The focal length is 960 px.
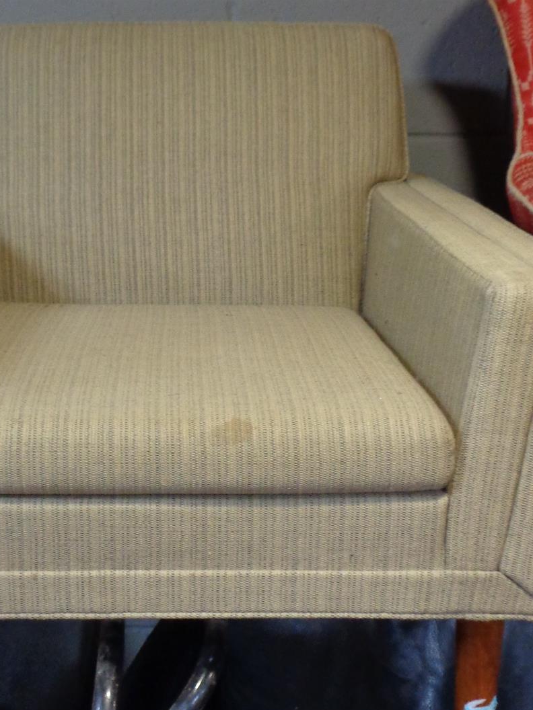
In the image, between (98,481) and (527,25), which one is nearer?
(98,481)

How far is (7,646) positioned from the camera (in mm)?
1598

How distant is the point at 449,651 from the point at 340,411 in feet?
2.02

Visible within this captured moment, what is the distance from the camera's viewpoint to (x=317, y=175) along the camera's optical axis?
131 cm

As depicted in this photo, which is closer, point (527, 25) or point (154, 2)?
point (527, 25)

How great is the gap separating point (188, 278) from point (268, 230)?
13 centimetres

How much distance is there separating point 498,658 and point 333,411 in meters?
0.31

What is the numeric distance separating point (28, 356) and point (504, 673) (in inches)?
31.9

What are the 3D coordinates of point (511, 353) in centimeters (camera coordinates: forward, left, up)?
(86, -21, 0)

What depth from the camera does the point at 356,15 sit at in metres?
1.53

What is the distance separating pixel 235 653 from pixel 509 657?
0.38 m

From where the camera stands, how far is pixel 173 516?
0.89m

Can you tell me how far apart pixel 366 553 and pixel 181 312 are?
17.1 inches

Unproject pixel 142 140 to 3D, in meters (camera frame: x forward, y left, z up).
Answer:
(1.29, 0.17, 0.29)

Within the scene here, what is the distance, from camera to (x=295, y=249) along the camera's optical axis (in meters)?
1.31

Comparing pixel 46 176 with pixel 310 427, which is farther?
pixel 46 176

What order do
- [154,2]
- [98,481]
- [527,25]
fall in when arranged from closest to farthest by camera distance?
[98,481]
[527,25]
[154,2]

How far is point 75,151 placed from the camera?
1.28 m

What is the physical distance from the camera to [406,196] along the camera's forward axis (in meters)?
1.23

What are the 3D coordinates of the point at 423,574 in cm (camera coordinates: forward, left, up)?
(92, -14, -20)

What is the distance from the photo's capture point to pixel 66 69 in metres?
1.28

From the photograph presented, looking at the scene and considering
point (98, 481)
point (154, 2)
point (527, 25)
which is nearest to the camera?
point (98, 481)

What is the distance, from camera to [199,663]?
3.40 ft
